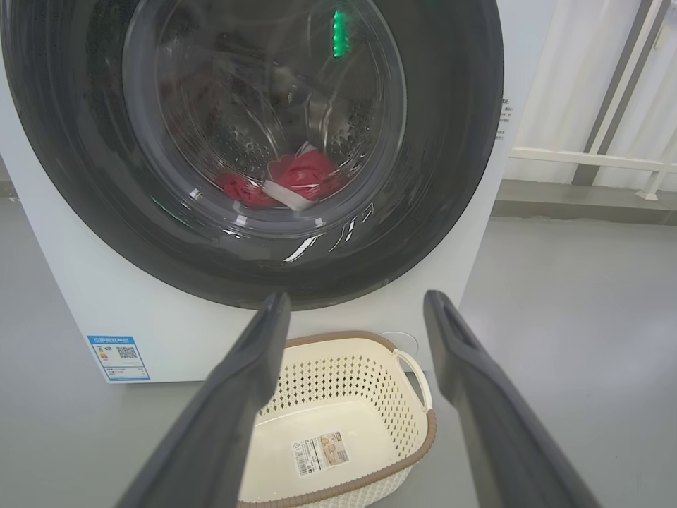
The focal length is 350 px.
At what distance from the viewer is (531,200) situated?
1389 mm

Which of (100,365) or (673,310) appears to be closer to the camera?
(100,365)

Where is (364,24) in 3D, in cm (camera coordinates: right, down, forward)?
(2.8, -24.6, 37.3)

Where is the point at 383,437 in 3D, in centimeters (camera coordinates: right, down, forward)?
(7.6, 30.9, 55.4)

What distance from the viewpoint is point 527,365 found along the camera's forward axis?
71.7 cm

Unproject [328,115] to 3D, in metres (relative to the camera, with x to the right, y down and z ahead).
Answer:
(-0.014, -0.194, 0.492)

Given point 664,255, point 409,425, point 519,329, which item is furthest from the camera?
point 664,255

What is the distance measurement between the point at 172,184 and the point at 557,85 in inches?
60.60

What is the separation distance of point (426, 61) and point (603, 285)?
1029mm

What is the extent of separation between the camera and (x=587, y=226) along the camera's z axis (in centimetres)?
138.0

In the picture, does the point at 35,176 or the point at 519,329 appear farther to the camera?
the point at 519,329

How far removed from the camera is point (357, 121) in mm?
471

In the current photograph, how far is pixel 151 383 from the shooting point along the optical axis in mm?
635

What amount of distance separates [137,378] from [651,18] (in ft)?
6.361

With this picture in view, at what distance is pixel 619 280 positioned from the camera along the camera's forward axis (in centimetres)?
103.1

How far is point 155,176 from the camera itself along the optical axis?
425 mm

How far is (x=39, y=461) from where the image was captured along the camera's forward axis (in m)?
0.506

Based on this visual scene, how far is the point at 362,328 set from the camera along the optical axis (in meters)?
0.575

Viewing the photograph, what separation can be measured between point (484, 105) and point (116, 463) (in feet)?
2.300

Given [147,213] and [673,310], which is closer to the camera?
[147,213]

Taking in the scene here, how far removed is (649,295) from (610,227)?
0.514 m

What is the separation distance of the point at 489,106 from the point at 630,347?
2.624ft

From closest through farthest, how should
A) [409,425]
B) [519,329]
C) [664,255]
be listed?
[409,425] → [519,329] → [664,255]
